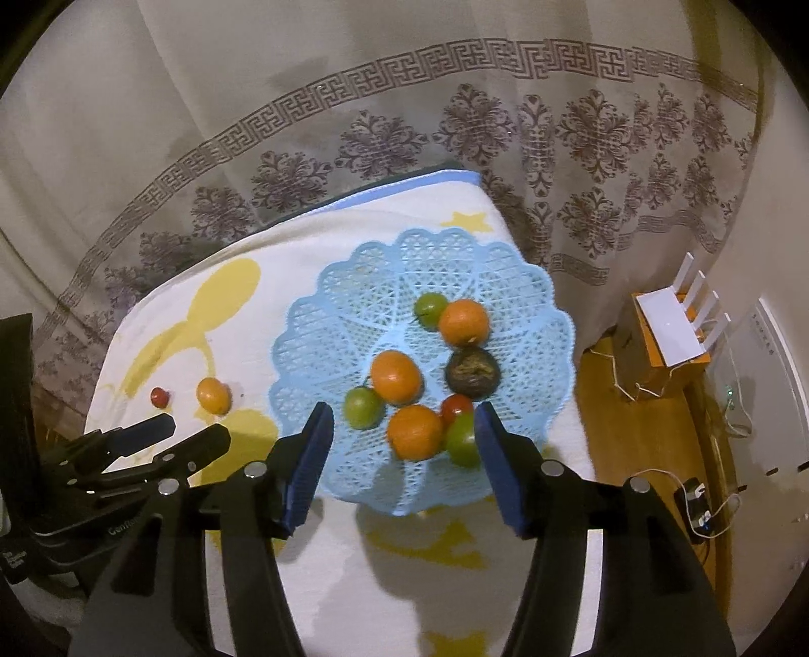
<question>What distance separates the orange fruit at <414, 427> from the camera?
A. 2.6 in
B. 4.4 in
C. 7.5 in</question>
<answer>C. 7.5 in</answer>
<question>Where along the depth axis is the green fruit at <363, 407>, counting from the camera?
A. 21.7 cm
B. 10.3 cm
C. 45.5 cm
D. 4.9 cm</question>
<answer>A. 21.7 cm</answer>
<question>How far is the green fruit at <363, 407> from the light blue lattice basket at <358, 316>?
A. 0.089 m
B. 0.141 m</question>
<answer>A. 0.089 m</answer>
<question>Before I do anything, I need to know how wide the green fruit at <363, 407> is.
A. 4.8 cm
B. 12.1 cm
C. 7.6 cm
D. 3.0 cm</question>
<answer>D. 3.0 cm</answer>
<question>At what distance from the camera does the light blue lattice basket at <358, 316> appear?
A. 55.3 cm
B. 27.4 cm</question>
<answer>B. 27.4 cm</answer>
